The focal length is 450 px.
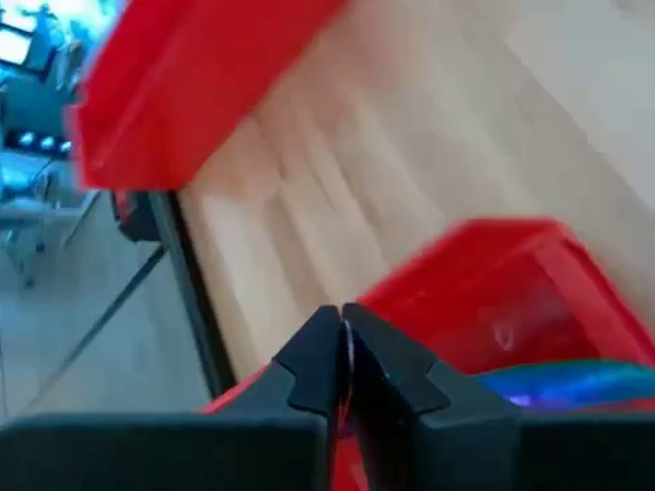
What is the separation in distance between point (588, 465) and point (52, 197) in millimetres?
4314

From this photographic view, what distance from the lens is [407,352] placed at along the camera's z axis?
0.077 metres

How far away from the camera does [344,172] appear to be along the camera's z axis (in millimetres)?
324

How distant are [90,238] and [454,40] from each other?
3241 mm

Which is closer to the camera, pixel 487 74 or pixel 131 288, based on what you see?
pixel 487 74

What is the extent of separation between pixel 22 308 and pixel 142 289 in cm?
230.7

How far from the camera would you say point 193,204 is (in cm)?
45.3

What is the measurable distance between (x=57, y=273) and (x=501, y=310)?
3870 mm

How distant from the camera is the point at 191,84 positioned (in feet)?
1.200

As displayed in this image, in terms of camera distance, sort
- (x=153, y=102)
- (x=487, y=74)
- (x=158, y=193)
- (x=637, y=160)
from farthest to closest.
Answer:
(x=158, y=193) → (x=153, y=102) → (x=487, y=74) → (x=637, y=160)

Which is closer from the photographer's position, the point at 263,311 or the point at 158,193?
the point at 263,311

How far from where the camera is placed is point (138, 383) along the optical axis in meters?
2.429

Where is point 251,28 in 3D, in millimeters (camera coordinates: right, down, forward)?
(-59, -168, 341)

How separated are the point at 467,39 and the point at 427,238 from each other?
12.0cm

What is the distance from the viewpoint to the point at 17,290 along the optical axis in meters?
4.075

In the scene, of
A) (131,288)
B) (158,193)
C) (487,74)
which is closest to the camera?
(487,74)

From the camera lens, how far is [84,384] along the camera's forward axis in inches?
114.99

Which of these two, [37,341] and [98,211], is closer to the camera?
[98,211]

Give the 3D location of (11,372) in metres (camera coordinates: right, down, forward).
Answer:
(-2.964, 1.188, 3.977)

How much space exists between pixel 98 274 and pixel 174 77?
2.907 m

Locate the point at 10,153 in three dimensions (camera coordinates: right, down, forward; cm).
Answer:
(-263.3, -76.5, 353.9)

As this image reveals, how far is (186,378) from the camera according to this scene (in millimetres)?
2114

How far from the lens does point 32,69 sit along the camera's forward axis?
380.8 cm
